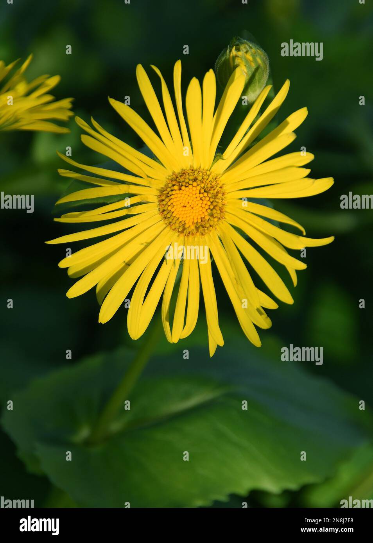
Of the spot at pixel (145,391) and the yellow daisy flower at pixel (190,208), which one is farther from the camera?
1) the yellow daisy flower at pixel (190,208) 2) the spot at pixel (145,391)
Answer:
2
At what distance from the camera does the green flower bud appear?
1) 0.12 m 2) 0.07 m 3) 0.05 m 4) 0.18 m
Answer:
4
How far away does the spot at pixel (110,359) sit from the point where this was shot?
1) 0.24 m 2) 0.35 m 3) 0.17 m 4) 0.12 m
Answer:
1
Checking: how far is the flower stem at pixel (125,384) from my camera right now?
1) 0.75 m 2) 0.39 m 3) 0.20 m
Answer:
3
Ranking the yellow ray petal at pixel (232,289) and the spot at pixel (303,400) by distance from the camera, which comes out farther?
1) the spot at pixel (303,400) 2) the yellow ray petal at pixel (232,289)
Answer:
1
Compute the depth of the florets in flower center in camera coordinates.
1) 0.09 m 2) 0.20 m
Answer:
2
